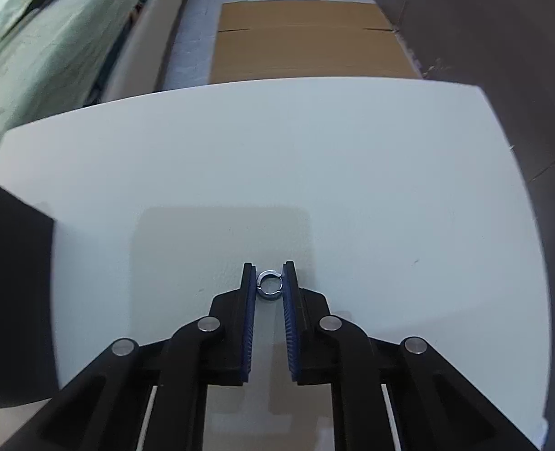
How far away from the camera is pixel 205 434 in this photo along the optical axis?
0.109 m

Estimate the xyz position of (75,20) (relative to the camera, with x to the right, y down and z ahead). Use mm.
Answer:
(-319, -316, 259)

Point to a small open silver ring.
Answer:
(269, 285)

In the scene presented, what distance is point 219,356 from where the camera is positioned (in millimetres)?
68

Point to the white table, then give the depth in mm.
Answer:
(266, 164), 151 mm

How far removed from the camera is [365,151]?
152 mm

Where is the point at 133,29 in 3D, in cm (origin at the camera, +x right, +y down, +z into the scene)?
(-33.6, -45.1, 46.6)

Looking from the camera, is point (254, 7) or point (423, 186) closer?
point (423, 186)

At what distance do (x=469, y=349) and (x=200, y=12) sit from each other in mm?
1304

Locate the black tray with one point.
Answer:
[16, 295]

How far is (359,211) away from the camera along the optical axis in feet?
0.465

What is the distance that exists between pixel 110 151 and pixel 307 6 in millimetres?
1139

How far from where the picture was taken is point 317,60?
773 mm

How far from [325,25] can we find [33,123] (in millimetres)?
1021

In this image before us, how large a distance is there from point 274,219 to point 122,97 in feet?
1.617

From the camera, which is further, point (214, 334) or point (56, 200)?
point (56, 200)

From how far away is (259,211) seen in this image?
143 millimetres

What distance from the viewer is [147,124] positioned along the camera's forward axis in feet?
0.530

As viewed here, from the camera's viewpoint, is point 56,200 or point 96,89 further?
point 96,89

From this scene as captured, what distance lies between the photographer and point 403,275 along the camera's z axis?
5.17 inches
